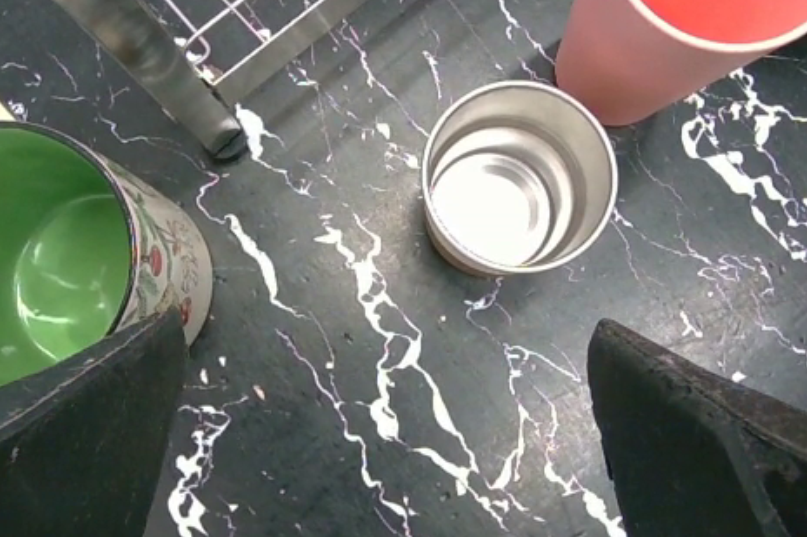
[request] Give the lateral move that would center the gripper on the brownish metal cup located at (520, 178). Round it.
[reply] Right by 7 centimeters.
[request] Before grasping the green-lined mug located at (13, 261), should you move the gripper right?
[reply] No.
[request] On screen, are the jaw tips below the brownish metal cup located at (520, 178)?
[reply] Yes.
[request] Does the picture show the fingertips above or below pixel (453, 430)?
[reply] Above.
